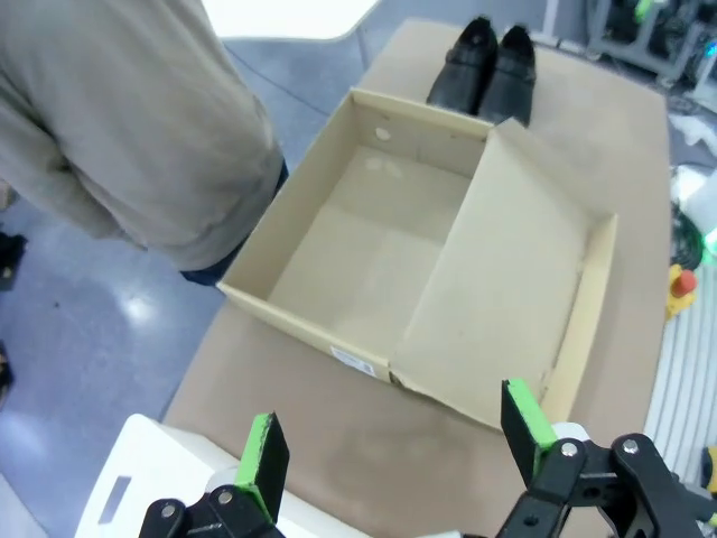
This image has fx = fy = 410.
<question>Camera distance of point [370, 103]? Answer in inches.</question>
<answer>21.5</answer>
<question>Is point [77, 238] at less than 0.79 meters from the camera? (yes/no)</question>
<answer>no</answer>
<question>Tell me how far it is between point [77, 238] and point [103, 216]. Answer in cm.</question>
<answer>179.0</answer>
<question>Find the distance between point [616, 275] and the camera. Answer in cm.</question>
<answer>50.5</answer>
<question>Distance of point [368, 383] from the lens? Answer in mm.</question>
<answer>493</answer>
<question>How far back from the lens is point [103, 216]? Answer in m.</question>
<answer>0.583</answer>
